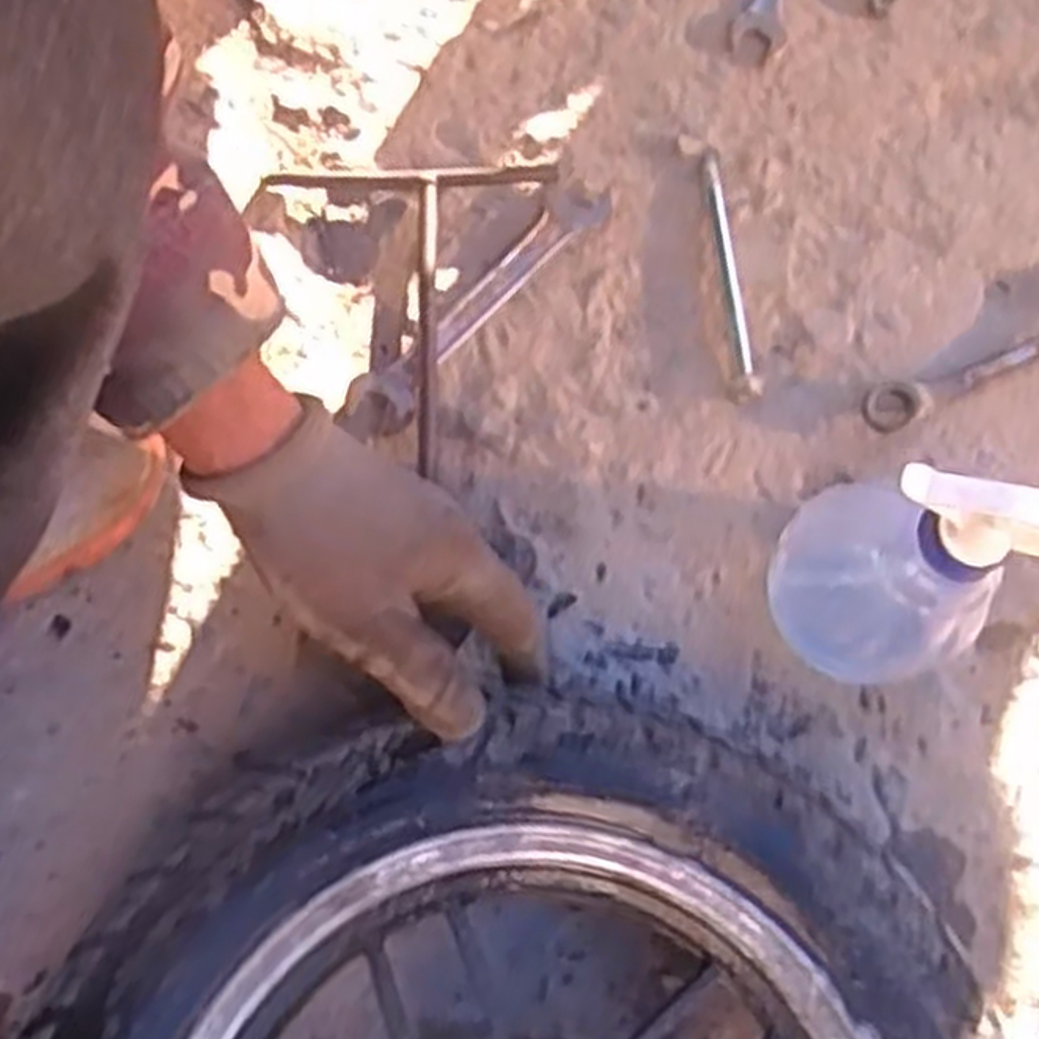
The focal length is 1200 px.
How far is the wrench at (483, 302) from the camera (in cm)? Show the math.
Edge pixels: (590, 191), (355, 430)
Real size parallel to the image plane ≈ 17.1 cm
Size in pixels = sqrt((590 - 355)^2 + (430 - 191)^2) = 335 px
Depth = focal length * real size / size in pixels = 1200 * 17.1 / 335 = 61.3 cm
